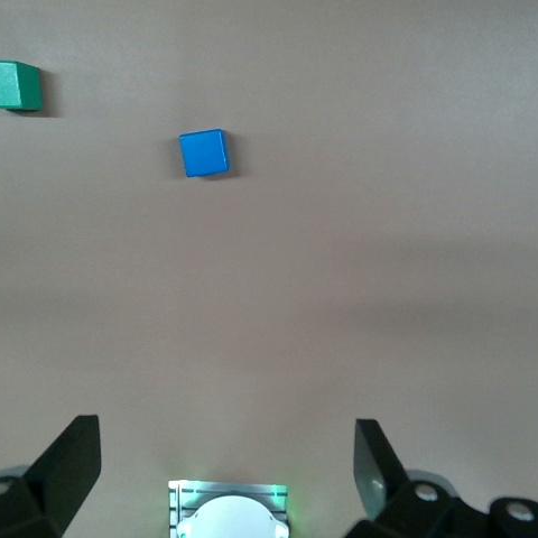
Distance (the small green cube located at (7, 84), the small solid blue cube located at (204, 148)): 0.229 metres
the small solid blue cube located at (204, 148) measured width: 0.052 metres
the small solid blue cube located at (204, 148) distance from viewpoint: 0.508 metres
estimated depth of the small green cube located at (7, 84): 0.481 metres
